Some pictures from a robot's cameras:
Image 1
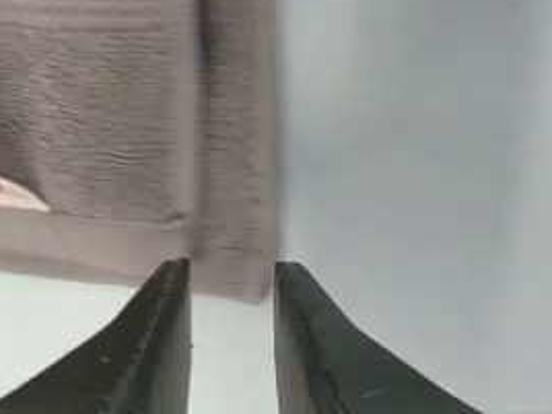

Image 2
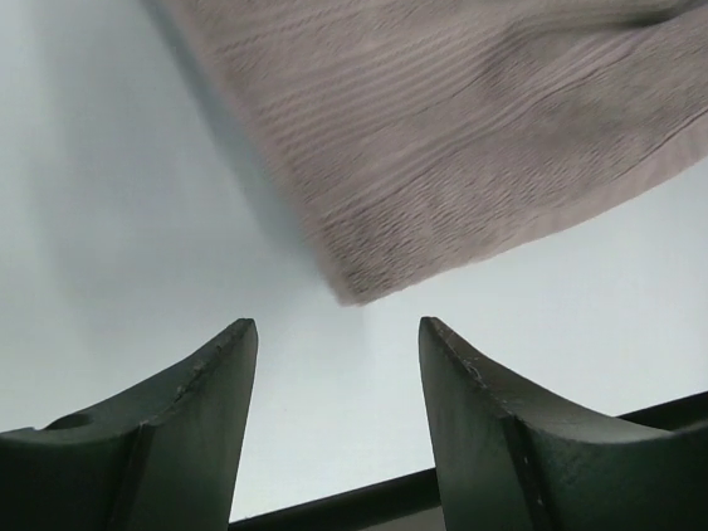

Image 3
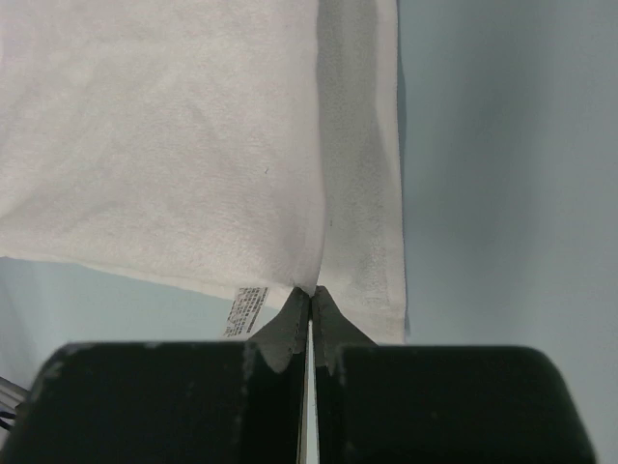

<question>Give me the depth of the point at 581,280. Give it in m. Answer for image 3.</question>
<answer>0.159 metres</answer>
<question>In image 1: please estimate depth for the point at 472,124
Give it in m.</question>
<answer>0.167 metres</answer>
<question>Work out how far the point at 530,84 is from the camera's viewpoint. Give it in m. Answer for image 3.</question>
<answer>0.145 metres</answer>
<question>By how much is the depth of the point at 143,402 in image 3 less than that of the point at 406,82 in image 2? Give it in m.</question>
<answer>0.163 metres</answer>
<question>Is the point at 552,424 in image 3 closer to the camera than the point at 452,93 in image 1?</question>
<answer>yep</answer>
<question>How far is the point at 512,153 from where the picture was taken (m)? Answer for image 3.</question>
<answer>0.156 metres</answer>
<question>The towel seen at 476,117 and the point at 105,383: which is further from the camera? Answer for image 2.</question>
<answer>the towel seen at 476,117</answer>
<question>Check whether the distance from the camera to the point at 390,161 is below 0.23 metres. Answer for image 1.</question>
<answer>yep</answer>
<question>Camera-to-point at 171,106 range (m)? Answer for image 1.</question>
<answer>0.182 metres</answer>
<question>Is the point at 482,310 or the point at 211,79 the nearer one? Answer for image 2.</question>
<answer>the point at 211,79</answer>
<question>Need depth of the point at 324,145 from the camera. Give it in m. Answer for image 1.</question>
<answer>0.179 metres</answer>
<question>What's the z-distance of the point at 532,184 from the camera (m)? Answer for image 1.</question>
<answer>0.167 metres</answer>
